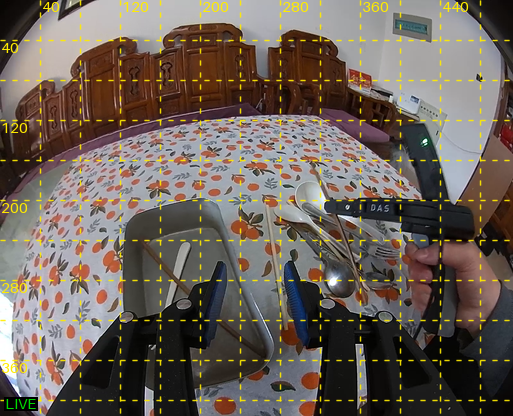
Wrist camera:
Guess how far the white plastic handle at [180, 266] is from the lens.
22.7 centimetres
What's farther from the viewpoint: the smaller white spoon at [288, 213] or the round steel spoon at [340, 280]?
the smaller white spoon
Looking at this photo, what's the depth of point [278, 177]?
38.5 centimetres
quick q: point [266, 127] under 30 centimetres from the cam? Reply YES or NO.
NO
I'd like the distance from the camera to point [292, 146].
49.4 centimetres
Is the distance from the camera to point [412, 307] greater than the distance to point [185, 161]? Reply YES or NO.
NO
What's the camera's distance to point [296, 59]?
109.5 centimetres
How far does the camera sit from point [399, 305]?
19.9 centimetres
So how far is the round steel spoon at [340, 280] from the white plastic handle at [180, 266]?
20.1 centimetres
